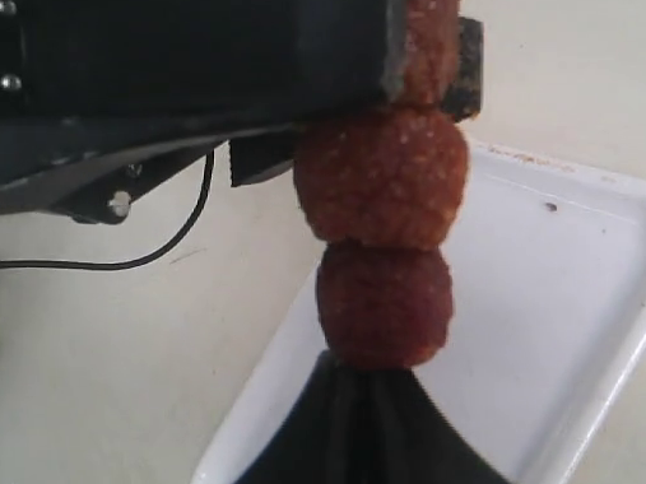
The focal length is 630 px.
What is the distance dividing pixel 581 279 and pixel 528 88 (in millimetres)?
115

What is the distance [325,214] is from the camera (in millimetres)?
100

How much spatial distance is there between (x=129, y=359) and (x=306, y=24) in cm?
49.1

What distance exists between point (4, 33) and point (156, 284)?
0.48 meters

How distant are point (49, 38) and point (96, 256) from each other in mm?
658

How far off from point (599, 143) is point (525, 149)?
0.04 m

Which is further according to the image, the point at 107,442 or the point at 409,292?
the point at 107,442

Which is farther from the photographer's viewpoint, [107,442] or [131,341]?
[131,341]

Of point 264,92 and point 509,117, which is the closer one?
point 264,92

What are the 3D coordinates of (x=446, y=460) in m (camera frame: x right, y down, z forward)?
(0.015, 0.027, 0.079)

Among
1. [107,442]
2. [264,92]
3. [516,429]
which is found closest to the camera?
[264,92]

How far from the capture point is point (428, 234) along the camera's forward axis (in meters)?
0.10

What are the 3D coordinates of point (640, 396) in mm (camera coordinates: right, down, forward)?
(105, 51, 208)

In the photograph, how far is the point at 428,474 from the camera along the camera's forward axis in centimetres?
7.6

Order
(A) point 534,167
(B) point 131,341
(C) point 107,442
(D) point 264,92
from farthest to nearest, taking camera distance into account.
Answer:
1. (B) point 131,341
2. (C) point 107,442
3. (A) point 534,167
4. (D) point 264,92

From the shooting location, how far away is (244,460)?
1.162 ft

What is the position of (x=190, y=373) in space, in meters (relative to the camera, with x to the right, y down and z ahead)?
(-0.091, 0.091, 0.442)

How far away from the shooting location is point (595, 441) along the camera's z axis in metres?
0.21

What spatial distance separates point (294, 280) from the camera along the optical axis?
1.290ft

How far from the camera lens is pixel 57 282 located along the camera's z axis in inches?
30.80

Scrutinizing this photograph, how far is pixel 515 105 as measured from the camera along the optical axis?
31.1 cm

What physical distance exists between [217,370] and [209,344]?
26 millimetres

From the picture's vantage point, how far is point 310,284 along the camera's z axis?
36.6 centimetres
